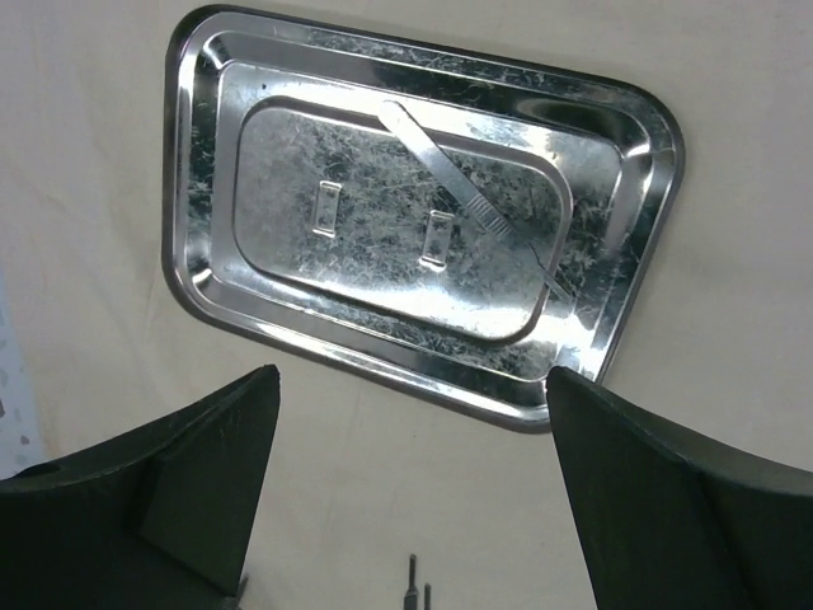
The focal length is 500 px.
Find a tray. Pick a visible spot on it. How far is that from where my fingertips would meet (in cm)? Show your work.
Where the fingertips would meet: pixel (412, 373), depth ≈ 14.9 cm
Tray: pixel (422, 216), depth ≈ 24.3 cm
Ahead = object depth − fingertip depth = 24.3 − 14.9 = 9.4 cm
Right of the fingertips ≈ 0.4 cm
Down from the fingertips ≈ -6.5 cm
Straight-line distance = √(ahead² + right² + down²) = √(9.4² + 0.4² + (-6.5)²) = 11.4 cm
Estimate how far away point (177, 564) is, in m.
0.08
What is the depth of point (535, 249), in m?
0.23
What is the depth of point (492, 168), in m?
0.23
